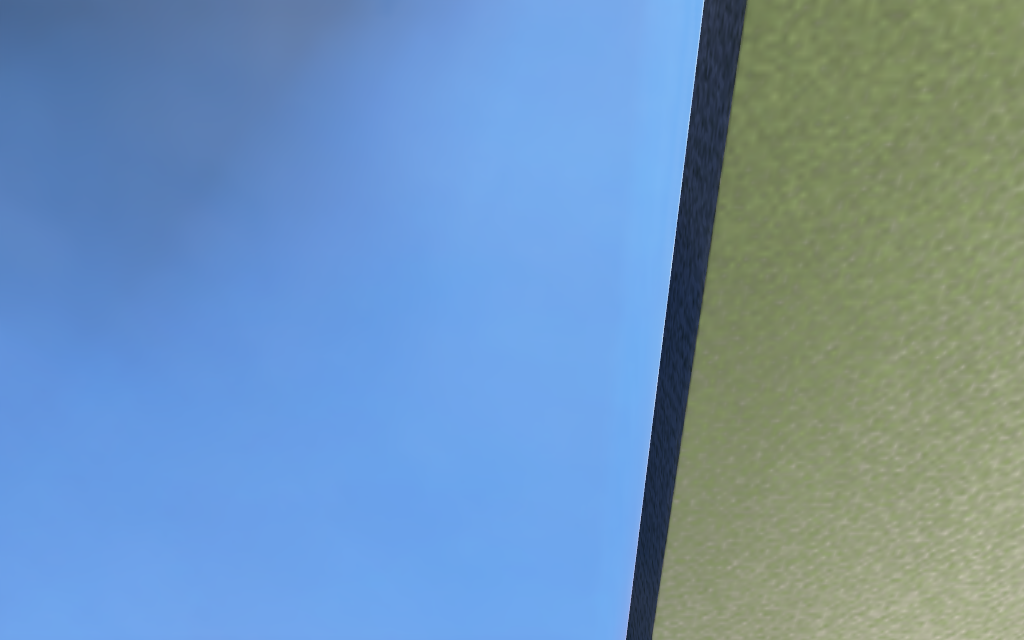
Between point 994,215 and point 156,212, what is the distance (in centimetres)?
54.0

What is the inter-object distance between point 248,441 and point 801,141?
0.407m

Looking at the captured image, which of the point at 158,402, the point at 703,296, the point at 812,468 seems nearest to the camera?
the point at 158,402

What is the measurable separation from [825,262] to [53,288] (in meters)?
0.488

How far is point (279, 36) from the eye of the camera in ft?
0.625

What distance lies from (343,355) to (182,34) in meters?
0.098

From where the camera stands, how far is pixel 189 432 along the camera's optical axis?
25.6cm

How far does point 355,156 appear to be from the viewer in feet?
0.678

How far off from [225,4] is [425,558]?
7.61 inches

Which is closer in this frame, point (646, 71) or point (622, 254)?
point (646, 71)

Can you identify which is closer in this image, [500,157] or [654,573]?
[500,157]

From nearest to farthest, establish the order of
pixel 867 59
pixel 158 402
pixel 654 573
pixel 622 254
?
pixel 622 254 < pixel 158 402 < pixel 867 59 < pixel 654 573

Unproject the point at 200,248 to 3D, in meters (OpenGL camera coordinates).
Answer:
(-0.087, 0.020, -0.221)

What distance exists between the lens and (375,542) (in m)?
0.283

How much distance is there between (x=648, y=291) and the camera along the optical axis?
0.760ft

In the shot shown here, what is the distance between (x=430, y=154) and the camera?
20.6cm

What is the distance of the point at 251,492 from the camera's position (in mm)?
270

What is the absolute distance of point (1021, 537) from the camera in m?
0.711

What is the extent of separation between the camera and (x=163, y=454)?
0.261 m

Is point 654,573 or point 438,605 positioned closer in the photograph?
point 438,605

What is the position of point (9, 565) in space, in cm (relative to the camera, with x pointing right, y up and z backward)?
(-18.3, -8.9, -28.9)

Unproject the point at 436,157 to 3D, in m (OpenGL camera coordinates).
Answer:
(-0.020, 0.042, -0.207)

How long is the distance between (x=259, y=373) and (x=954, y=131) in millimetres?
472
